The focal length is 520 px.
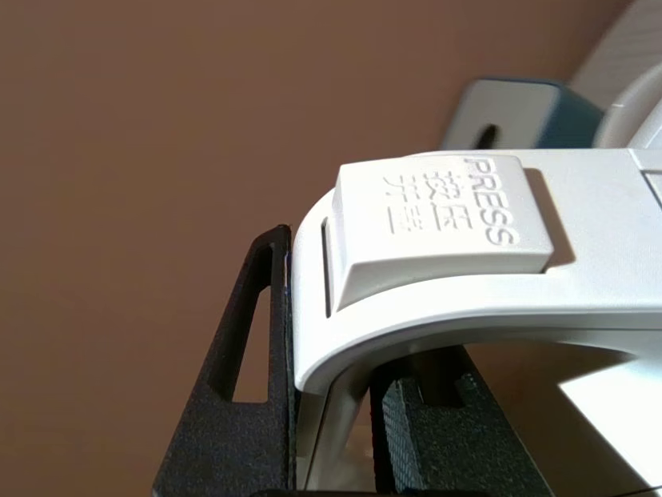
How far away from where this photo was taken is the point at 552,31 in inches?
20.22

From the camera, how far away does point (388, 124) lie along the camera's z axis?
0.49m

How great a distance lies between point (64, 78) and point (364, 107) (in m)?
0.25

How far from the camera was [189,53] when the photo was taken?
41.4 centimetres

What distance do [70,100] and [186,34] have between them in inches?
4.13

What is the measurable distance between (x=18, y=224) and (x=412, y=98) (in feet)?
1.18

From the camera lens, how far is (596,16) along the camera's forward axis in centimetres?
52.2

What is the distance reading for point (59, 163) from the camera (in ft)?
1.33

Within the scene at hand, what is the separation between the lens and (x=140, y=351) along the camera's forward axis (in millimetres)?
481

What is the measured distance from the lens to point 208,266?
470 millimetres

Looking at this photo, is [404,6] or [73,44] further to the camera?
[404,6]

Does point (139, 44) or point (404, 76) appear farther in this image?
point (404, 76)

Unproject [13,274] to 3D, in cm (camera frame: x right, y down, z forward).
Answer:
(-27.2, 2.2, 41.9)

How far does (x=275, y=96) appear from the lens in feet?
1.47

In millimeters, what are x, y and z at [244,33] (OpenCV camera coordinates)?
(-72, -174, 424)

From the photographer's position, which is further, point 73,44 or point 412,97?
point 412,97

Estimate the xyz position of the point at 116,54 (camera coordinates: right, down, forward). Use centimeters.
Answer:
(-16.8, -15.1, 39.7)

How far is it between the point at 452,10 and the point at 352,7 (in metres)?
0.09

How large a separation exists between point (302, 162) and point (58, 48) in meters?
0.21

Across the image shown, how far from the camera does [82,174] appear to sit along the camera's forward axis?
1.356 feet

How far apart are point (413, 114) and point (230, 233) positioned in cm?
19.9
